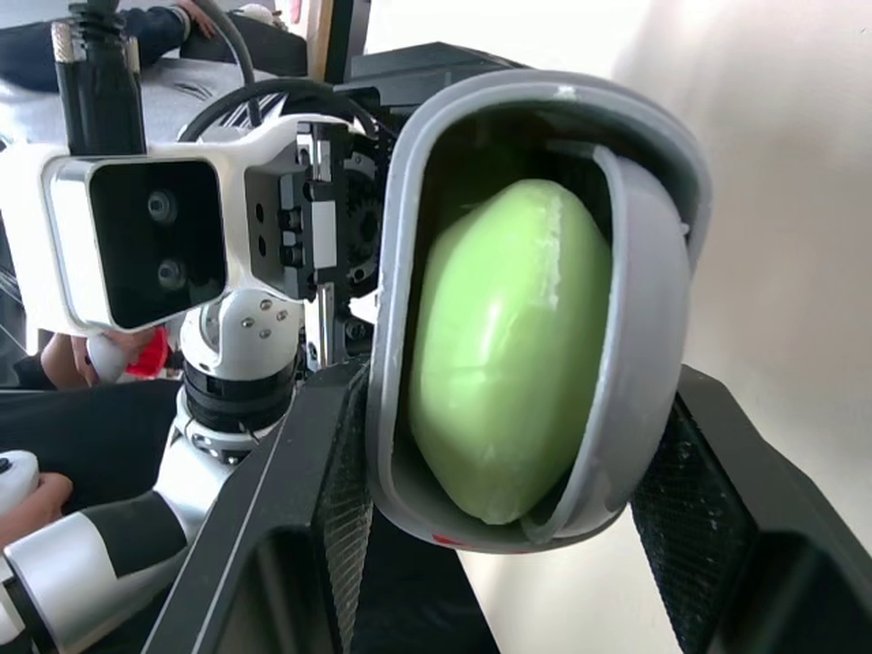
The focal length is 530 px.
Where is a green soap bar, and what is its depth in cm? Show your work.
Pixel: (510, 333)
Edge pixels: (482, 519), (532, 180)
Span in the image = √((532 − 482)² + (519 − 180)²) = 343 px
Physical span ≈ 4.2 cm
Distance = focal length × physical span / span in the image = 530 × 4.2 / 343 = 6.5 cm
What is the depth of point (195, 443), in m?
0.291
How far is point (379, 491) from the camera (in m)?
0.068
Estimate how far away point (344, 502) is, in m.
0.062
